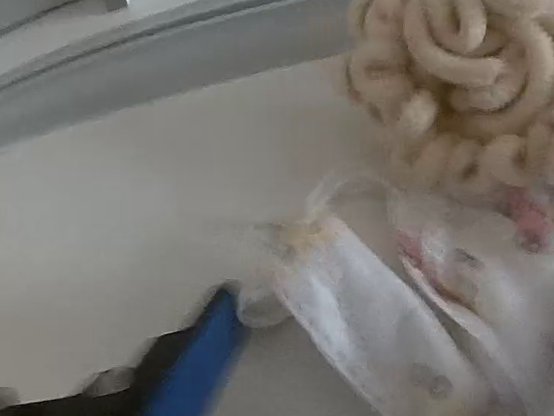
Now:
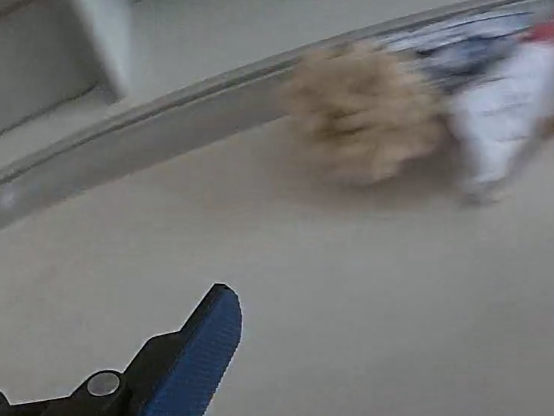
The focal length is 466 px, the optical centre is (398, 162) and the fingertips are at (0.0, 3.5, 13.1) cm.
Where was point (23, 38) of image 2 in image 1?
out of view
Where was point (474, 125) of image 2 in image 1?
out of view
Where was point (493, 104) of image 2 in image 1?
out of view
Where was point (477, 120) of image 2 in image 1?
out of view
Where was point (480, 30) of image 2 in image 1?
out of view
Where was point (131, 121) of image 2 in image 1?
[131, 38]
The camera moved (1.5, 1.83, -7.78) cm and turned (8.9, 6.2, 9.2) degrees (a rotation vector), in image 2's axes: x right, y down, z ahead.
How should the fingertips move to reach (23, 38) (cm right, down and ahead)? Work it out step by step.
In image 1: out of view, so can't triangulate
Estimated depth ≈ 21.0 cm
Right of the camera ≈ -23.1 cm
Down from the camera ≈ -7.7 cm
From the fingertips = (right, down, depth) - fingertips = (-23.1, -7.7, 21.0) - (0.0, 3.5, 13.1) = (-23.1, -11.2, 7.9) cm
Between the fingers? no
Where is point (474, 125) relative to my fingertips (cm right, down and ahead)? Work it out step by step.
In image 1: out of view, so can't triangulate
Estimated depth ≈ 17.9 cm
Right of the camera = (x - centre x) · depth / focal length = (474 - 398) · 17.9 / 466 = 2.9 cm
Down from the camera = (y - centre y) · depth / focal length = (125 - 162) · 17.9 / 466 = -1.4 cm
From the fingertips = (right, down, depth) - fingertips = (2.9, -1.4, 17.9) - (0.0, 3.5, 13.1) = (2.9, -4.9, 4.8) cm
Between the fingers? no
